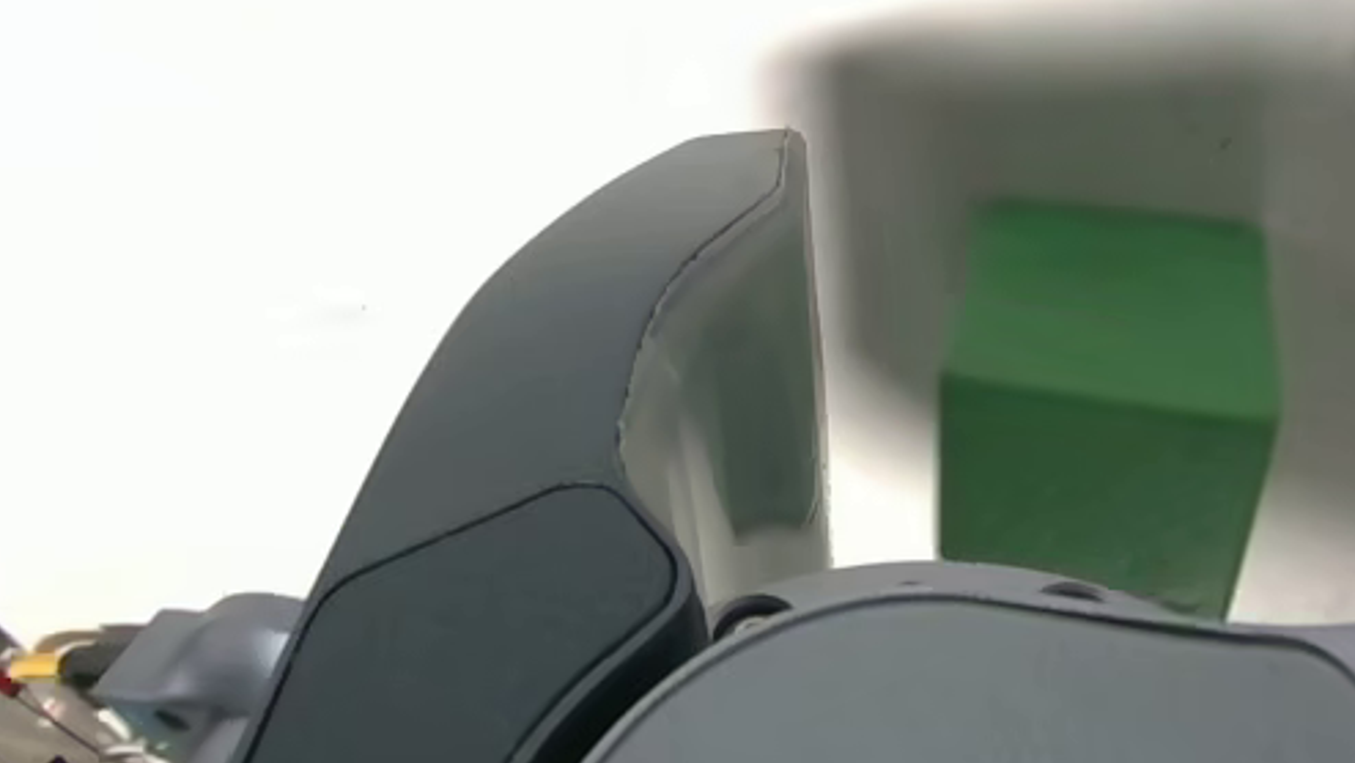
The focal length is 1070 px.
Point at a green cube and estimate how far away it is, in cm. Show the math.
Pixel: (1112, 396)
Opposite edges: (947, 364), (1273, 429)
Size in the image = sqrt((1273 - 947)^2 + (429 - 364)^2) = 332 px
True size: about 3.8 cm
Depth = focal length * true size / size in the image = 1070 * 3.8 / 332 = 12.2 cm
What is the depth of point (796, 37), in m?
0.15
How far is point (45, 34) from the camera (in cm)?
19.8
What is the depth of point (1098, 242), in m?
0.15
